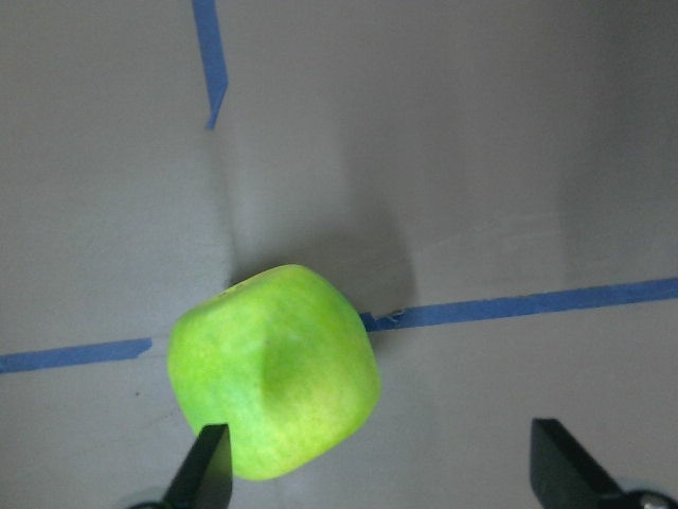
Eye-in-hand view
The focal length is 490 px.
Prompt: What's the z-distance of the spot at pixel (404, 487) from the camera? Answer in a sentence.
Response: From where the picture was taken, the spot at pixel (404, 487) is about 25.2 cm away.

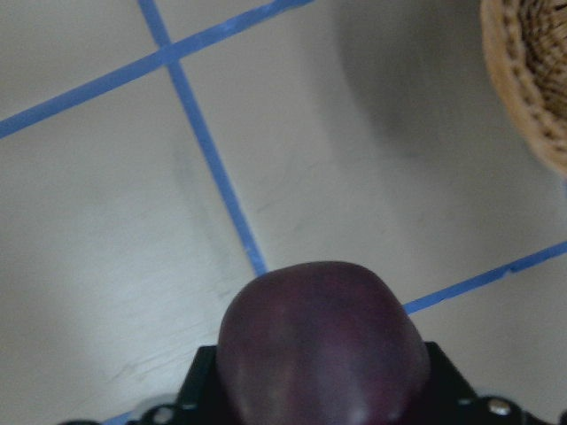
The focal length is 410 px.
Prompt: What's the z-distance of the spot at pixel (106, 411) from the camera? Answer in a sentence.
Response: From where the picture was taken, the spot at pixel (106, 411) is about 33.1 cm away.

